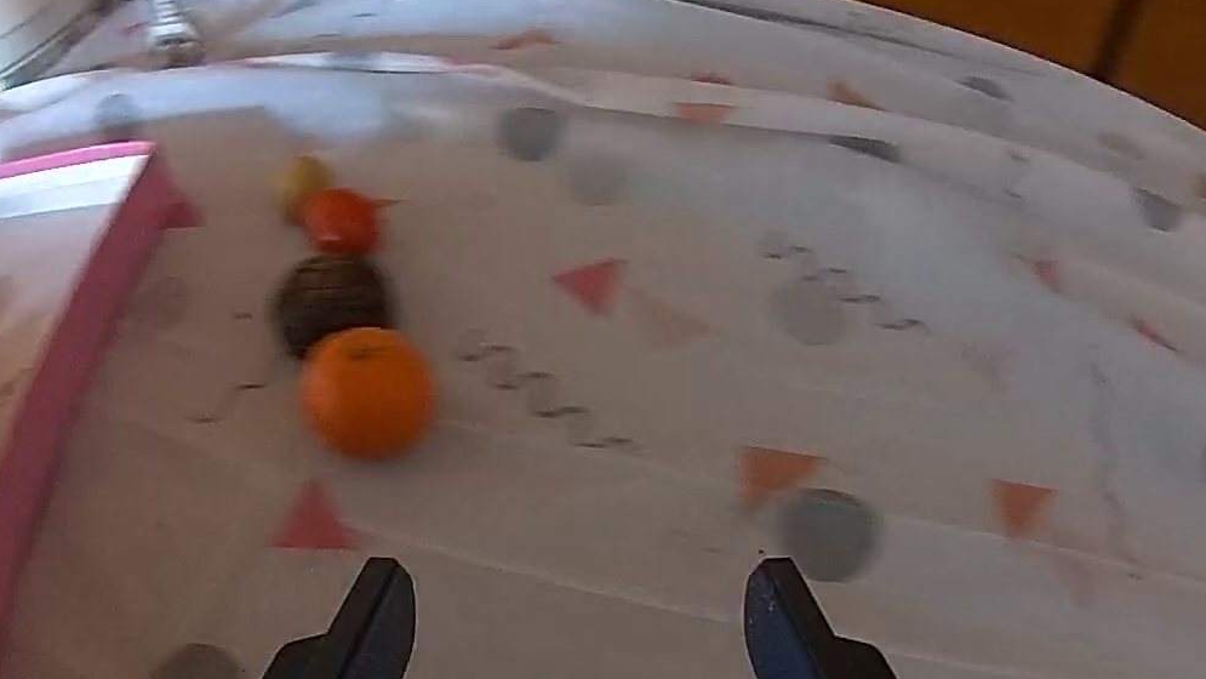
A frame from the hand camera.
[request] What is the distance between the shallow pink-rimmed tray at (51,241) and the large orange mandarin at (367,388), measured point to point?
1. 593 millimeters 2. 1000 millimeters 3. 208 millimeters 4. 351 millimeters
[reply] 3
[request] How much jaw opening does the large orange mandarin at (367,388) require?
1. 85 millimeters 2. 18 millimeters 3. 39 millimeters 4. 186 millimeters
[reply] 3
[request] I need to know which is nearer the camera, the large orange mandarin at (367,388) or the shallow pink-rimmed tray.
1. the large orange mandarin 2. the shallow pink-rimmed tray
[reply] 1
